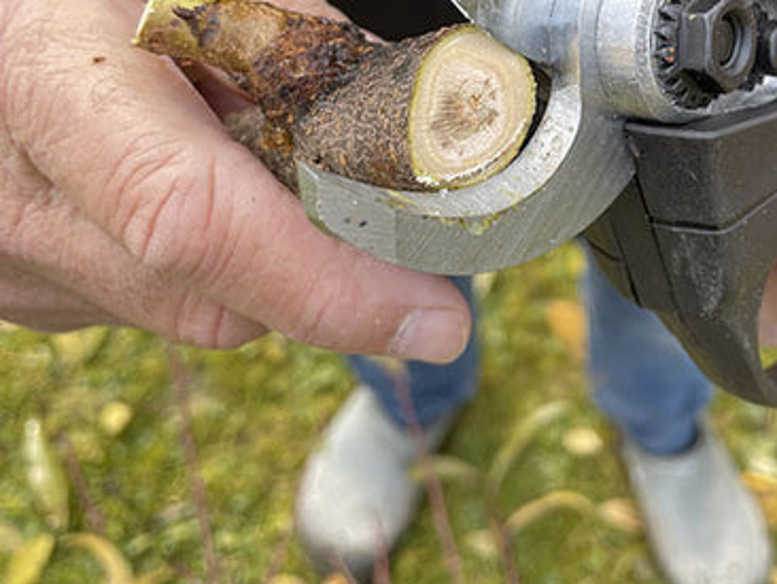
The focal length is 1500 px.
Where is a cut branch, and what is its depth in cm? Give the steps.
Pixel: (353, 92)
Edge pixels: (136, 37), (523, 134)
Span in pixels = sqrt((523 - 136)^2 + (134 - 37)^2) = 399 px
Real span ≈ 8.5 cm
Depth = focal length * real span / span in pixels = 1500 * 8.5 / 399 = 32.0 cm
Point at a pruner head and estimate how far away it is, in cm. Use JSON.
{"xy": [525, 13], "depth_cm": 31.4}
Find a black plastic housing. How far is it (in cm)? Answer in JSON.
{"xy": [748, 151], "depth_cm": 32.0}
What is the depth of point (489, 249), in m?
0.315
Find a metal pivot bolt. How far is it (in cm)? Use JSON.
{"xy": [716, 37], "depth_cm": 31.0}
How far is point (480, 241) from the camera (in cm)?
31.3
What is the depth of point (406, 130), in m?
0.309
